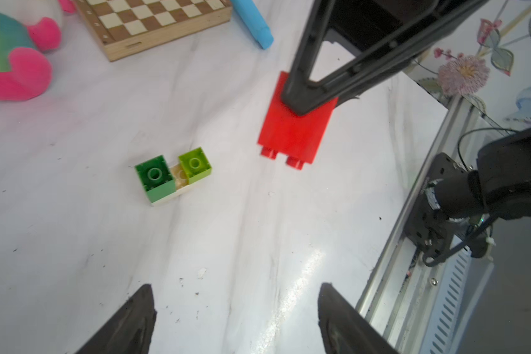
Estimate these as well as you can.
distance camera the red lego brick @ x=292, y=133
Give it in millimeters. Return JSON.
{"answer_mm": 107}
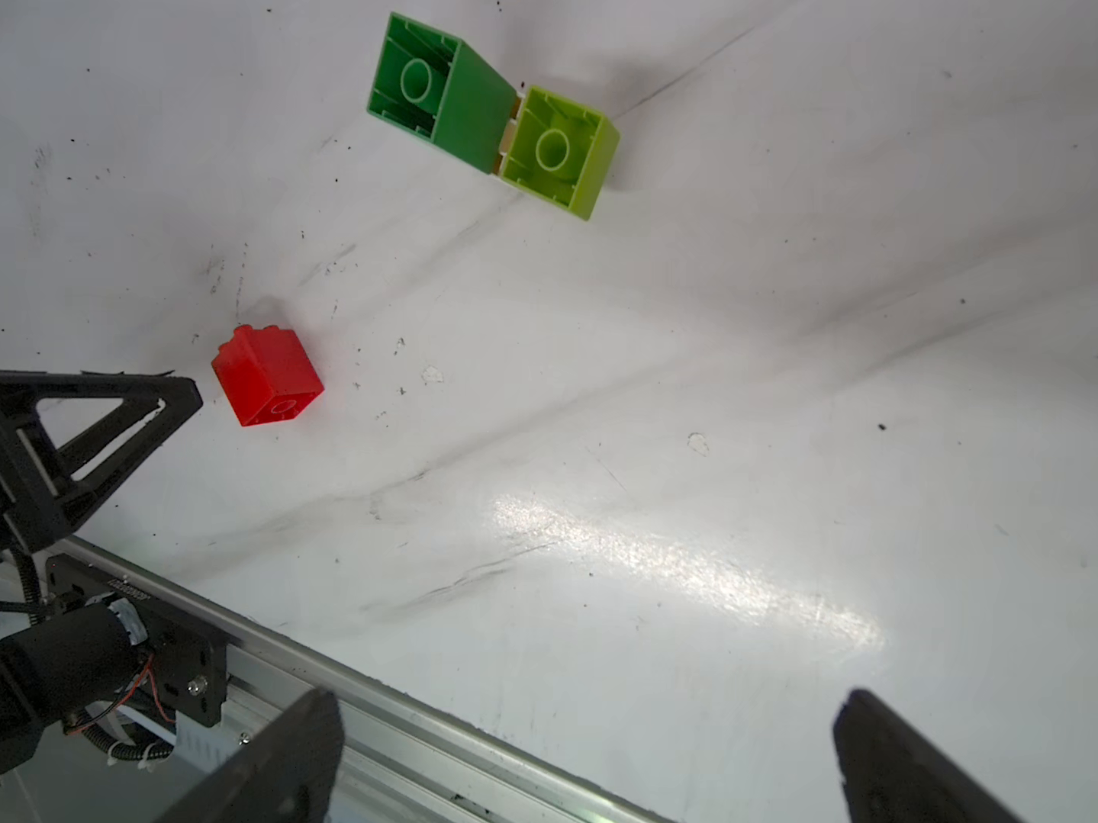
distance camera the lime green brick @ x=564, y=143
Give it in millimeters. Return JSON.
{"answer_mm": 190}
